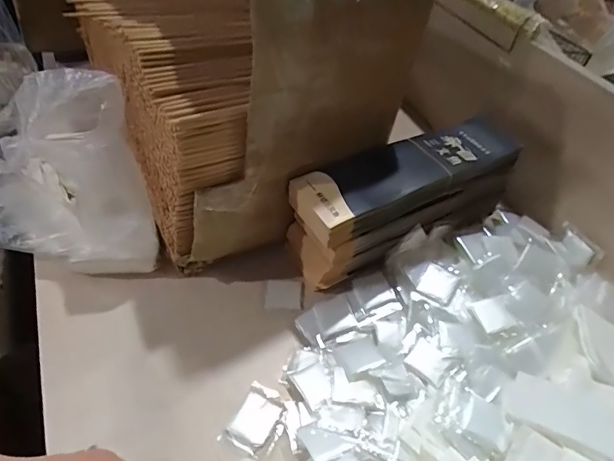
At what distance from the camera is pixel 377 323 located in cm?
49.3

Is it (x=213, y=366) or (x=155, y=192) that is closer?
(x=213, y=366)

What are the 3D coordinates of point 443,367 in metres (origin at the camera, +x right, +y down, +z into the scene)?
(0.134, 0.134, 0.447)

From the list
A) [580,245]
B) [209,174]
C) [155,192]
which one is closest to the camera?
[209,174]

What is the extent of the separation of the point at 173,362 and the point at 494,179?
0.419 meters

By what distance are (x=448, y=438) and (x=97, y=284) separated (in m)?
0.395

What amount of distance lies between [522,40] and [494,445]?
48.8 cm

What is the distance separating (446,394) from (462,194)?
0.230 m

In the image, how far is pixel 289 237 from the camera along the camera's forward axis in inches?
21.28

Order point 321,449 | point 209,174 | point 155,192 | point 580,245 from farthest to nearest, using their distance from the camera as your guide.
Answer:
point 580,245 → point 155,192 → point 209,174 → point 321,449

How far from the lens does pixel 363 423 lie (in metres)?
0.410

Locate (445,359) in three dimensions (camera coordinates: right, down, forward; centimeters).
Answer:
(13.7, 12.8, 45.2)

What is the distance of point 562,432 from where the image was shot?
0.384m

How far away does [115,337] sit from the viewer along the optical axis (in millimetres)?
472

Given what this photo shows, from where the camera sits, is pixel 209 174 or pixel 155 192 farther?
pixel 155 192

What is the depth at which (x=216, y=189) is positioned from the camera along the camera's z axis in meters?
0.439

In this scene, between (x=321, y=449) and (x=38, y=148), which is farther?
(x=38, y=148)

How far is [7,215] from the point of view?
1.702 feet

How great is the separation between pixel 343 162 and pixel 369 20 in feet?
0.503

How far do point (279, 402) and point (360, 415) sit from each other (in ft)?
0.251

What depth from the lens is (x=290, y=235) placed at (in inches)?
21.20

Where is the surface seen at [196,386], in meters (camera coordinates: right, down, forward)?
(-0.107, 0.151, 0.440)

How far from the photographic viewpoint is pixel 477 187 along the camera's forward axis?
1.779ft
